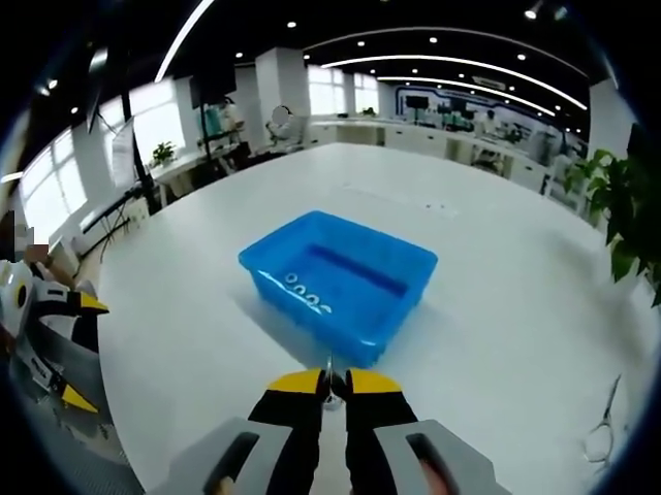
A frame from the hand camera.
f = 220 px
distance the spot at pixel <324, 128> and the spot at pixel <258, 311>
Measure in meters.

3.318 m

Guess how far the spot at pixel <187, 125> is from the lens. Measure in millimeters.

2806 mm

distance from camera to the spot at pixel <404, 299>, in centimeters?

15.7 cm

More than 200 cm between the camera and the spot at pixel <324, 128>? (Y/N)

Y

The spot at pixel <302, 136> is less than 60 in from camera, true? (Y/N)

N

